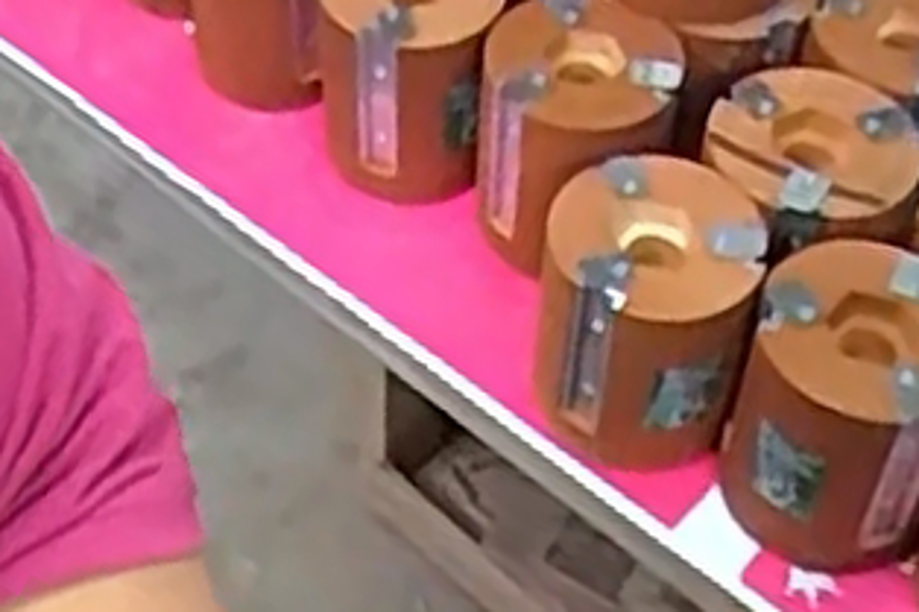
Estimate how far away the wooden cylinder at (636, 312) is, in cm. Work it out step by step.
Opposite edges: (650, 154), (650, 469)
True span ≈ 12.1 cm
Span in the image = 469 − 154 = 315 px
Focal length ≈ 1770 px
Depth = focal length × true span / span in the image = 1770 × 12.1 / 315 = 68.0 cm
